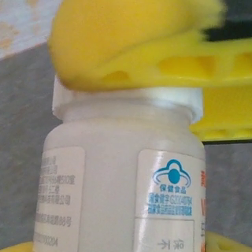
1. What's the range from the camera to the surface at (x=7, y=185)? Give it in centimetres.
Estimated at 35.4 centimetres.
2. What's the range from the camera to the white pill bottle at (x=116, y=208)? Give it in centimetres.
Maybe 6.2 centimetres.
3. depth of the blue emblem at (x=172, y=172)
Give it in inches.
The blue emblem at (x=172, y=172) sits about 2.6 inches away.
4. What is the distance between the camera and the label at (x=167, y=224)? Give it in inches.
Looks like 2.5 inches.
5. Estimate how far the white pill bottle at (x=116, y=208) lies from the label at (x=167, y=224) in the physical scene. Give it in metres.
Somewhere around 0.011 metres.
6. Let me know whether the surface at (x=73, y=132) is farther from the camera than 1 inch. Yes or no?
Yes
